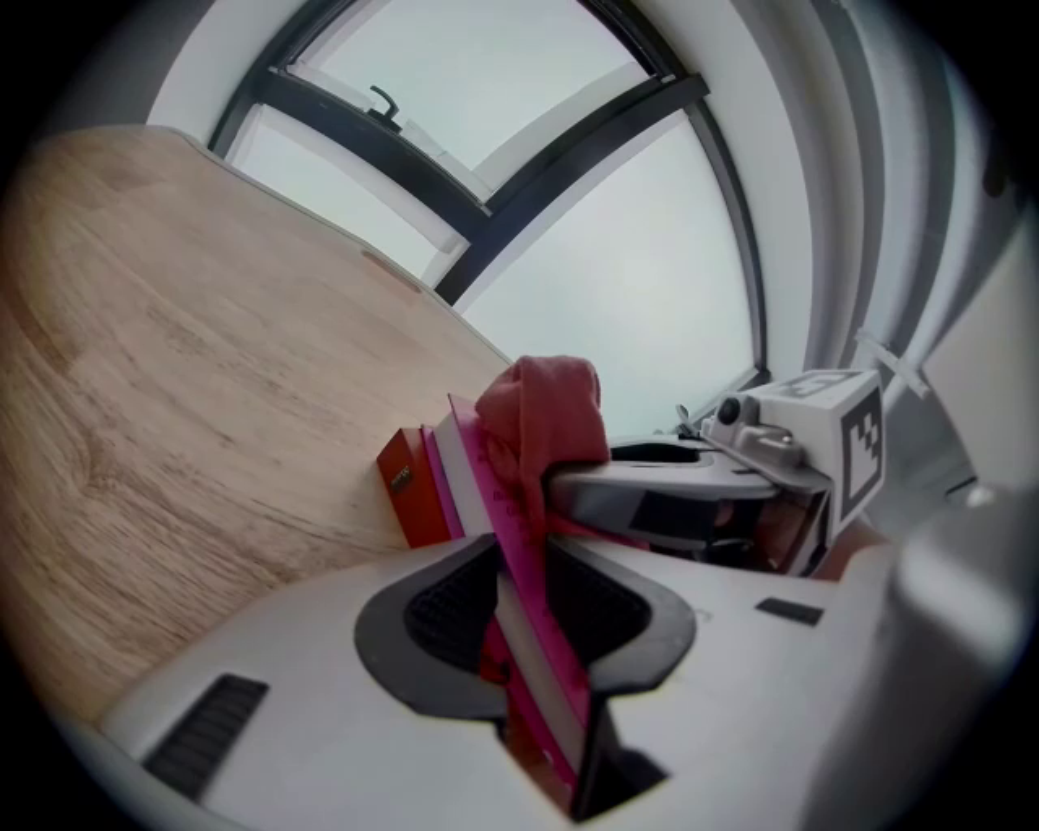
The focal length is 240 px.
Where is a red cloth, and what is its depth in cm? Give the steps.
Location: (539, 411)
Opposite edges: (490, 457), (605, 428)
Span in pixels = sqrt((605 - 490)^2 + (457 - 428)^2) = 119 px
Actual span ≈ 5.8 cm
Depth = focal length * actual span / span in pixels = 240 * 5.8 / 119 = 11.7 cm
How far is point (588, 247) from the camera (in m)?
0.73
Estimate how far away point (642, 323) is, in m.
0.97
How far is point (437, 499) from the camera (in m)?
0.12
